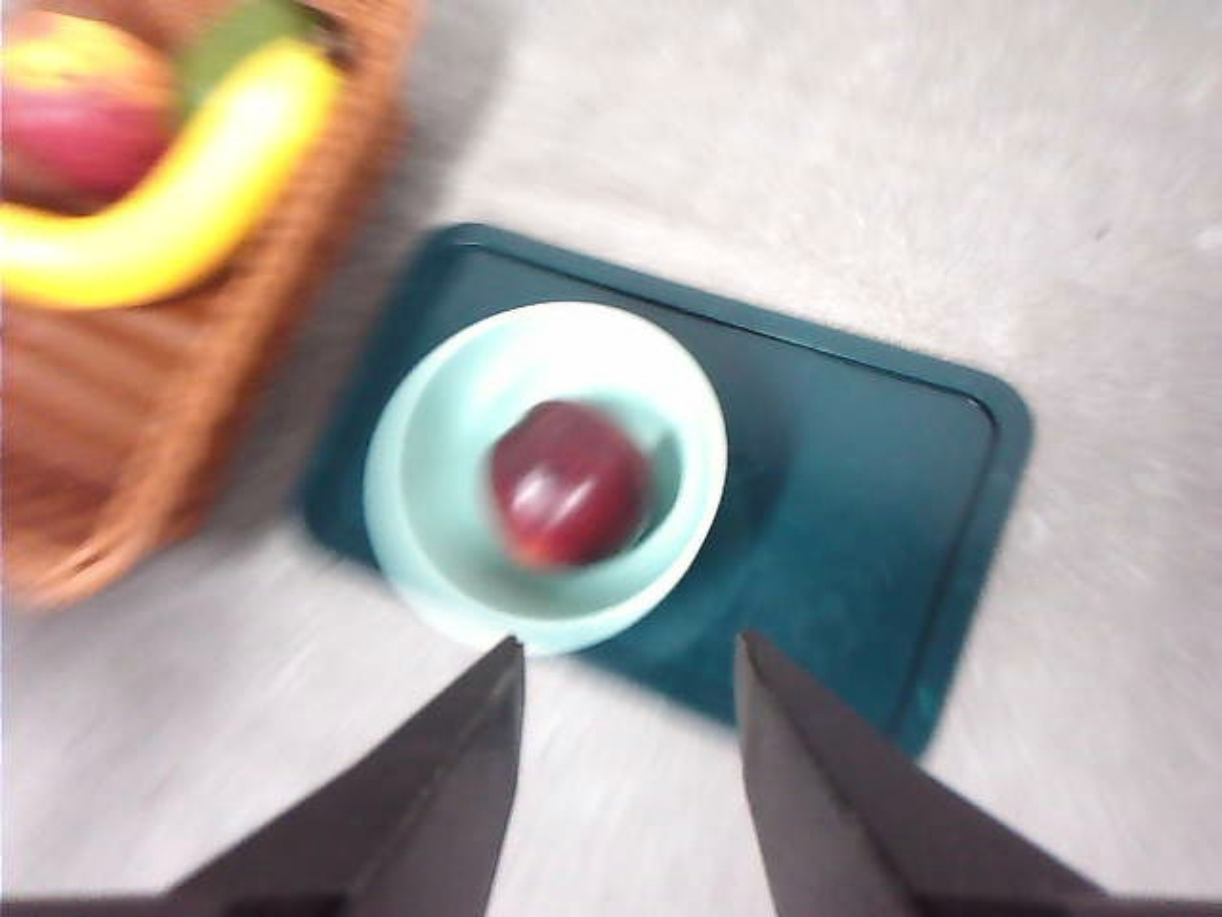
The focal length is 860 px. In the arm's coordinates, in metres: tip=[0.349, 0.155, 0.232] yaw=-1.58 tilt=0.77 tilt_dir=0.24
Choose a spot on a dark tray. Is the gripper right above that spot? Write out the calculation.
Dark tray: pixel (875, 453)
Spot straight below the gripper: (756, 744)
Offset right in the picture ≈ 0.050 m
Offset up in the picture ≈ 0.105 m
Picture right, in the arm's axes = (cos(yaw), sin(yaw)) = (cos(-1.58), sin(-1.58)) = (-0.009, -1.000)
Picture up, in the arm's axes = (-sin(yaw), cos(yaw)) = (1.000, -0.009)
Move = offset right * picture right + offset up * picture up = 0.050 * (-0.009, -1.000) + 0.105 * (1.000, -0.009) = (0.105, -0.051) m
New position = tip + move = (0.349, 0.155) + (0.105, -0.051) = (0.454, 0.104) m
Length of the move = sqrt(0.105^2 + (-0.051)^2) = 0.117 m
Lined up (within 0.02 m)? 0.117 >= 0.02, so no
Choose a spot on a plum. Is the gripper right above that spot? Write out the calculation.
Plum: pixel (566, 472)
Spot straight below the gripper: (756, 744)
Offset right in the picture ≈ -0.054 m
Offset up in the picture ≈ 0.082 m
Picture right, in the arm's axes = (cos(yaw), sin(yaw)) = (cos(-1.58), sin(-1.58)) = (-0.009, -1.000)
Picture up, in the arm's axes = (-sin(yaw), cos(yaw)) = (1.000, -0.009)
Move = offset right * picture right + offset up * picture up = -0.054 * (-0.009, -1.000) + 0.082 * (1.000, -0.009) = (0.082, 0.053) m
New position = tip + move = (0.349, 0.155) + (0.082, 0.053) = (0.431, 0.208) m
Length of the move = sqrt(0.082^2 + 0.053^2) = 0.098 m
Lined up (within 0.02 m)? 0.098 >= 0.02, so no
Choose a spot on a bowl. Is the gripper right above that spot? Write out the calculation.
Bowl: pixel (604, 358)
Spot straight below the gripper: (756, 744)
Offset right in the picture ≈ -0.046 m
Offset up in the picture ≈ 0.133 m
Picture right, in the arm's axes = (cos(yaw), sin(yaw)) = (cos(-1.58), sin(-1.58)) = (-0.009, -1.000)
Picture up, in the arm's axes = (-sin(yaw), cos(yaw)) = (1.000, -0.009)
Move = offset right * picture right + offset up * picture up = -0.046 * (-0.009, -1.000) + 0.133 * (1.000, -0.009) = (0.133, 0.045) m
New position = tip + move = (0.349, 0.155) + (0.133, 0.045) = (0.482, 0.200) m
Length of the move = sqrt(0.133^2 + 0.045^2) = 0.140 m
Lined up (within 0.02 m)? 0.140 >= 0.02, so no
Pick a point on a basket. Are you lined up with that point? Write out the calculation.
Basket: pixel (125, 400)
Spot straight below the gripper: (756, 744)
Offset right in the picture ≈ -0.275 m
Offset up in the picture ≈ 0.146 m
Picture right, in the arm's axes = (cos(yaw), sin(yaw)) = (cos(-1.58), sin(-1.58)) = (-0.009, -1.000)
Picture up, in the arm's axes = (-sin(yaw), cos(yaw)) = (1.000, -0.009)
Move = offset right * picture right + offset up * picture up = -0.275 * (-0.009, -1.000) + 0.146 * (1.000, -0.009) = (0.148, 0.274) m
New position = tip + move = (0.349, 0.155) + (0.148, 0.274) = (0.497, 0.429) m
Length of the move = sqrt(0.148^2 + 0.274^2) = 0.311 m
Lined up (within 0.02 m)? 0.311 >= 0.02, so no
